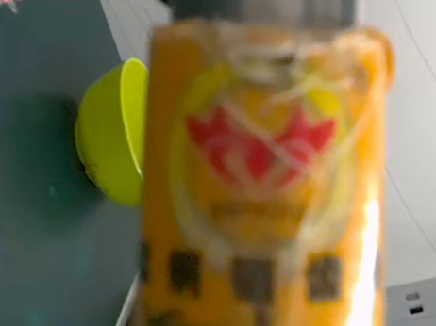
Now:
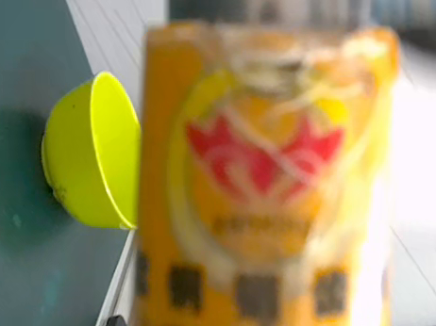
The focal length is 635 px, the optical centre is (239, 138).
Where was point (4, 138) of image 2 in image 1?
[42, 119]
